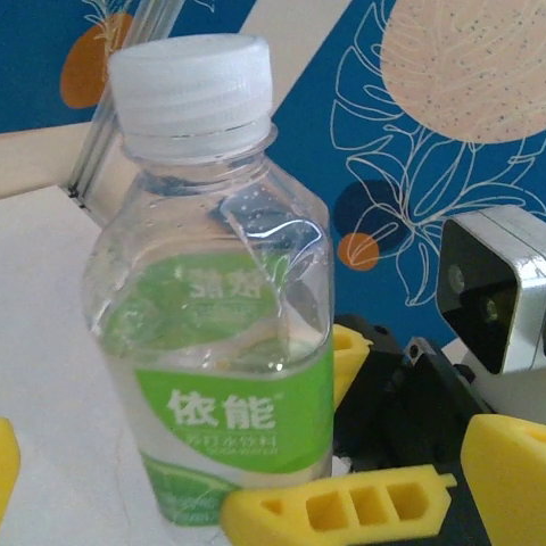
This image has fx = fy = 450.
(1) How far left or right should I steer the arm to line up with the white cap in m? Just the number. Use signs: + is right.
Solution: -0.011
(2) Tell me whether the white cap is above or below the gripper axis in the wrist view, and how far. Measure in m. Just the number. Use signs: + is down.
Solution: -0.064
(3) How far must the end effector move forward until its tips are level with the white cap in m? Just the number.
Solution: 0.035
